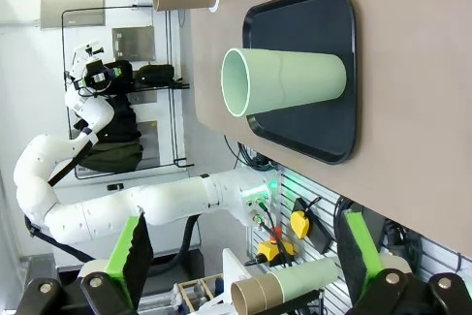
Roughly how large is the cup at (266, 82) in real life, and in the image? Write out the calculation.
Real size ≈ 17.2 cm
Endpoints: (221, 82), (345, 82)
Size in the image = 345 - 221 = 124 px
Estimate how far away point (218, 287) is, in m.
3.25
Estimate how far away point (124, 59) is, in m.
3.91
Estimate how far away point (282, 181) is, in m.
0.96
